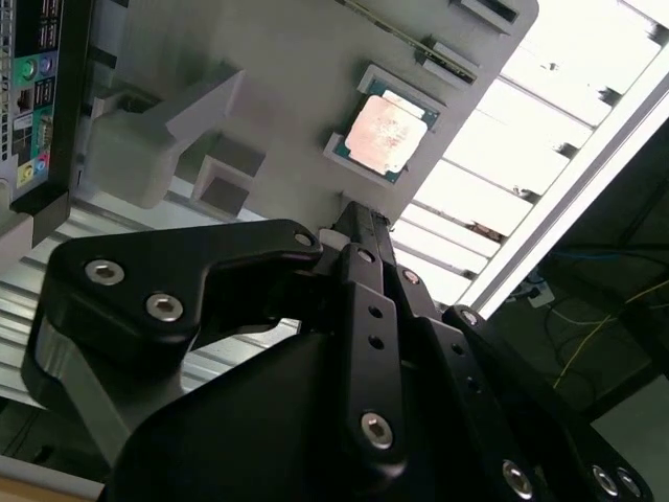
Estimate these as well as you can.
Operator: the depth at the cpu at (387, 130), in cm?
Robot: 26.3 cm.
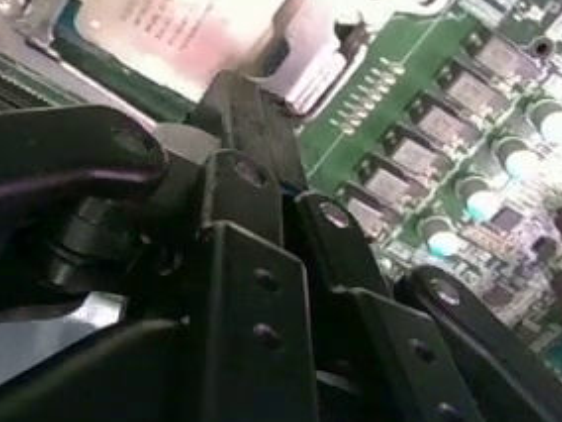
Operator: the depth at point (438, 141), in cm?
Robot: 20.3 cm.
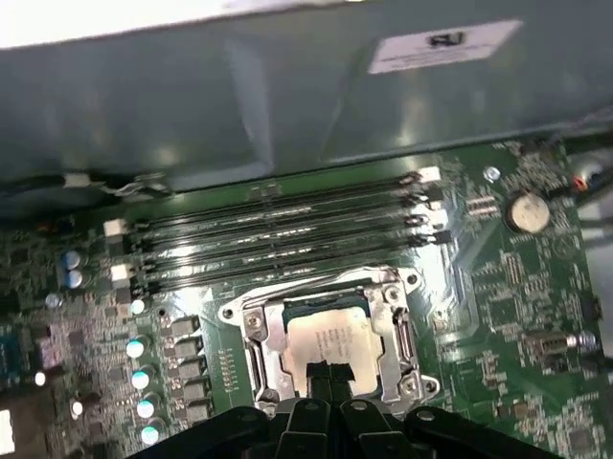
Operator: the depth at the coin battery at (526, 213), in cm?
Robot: 19.4 cm.
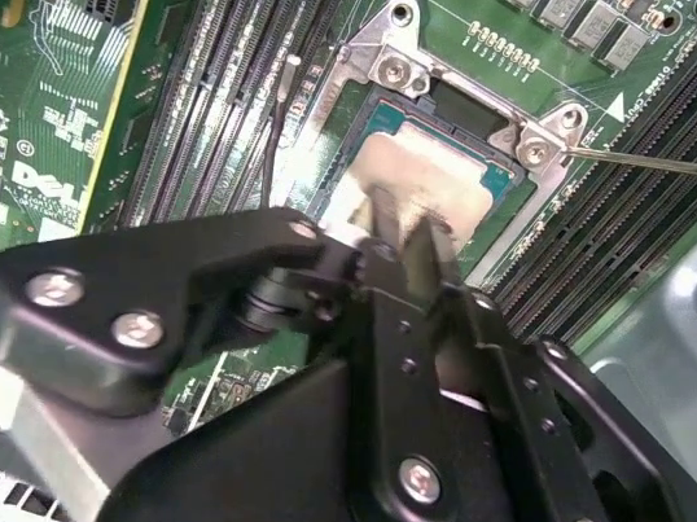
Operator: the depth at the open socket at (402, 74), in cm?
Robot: 13.7 cm.
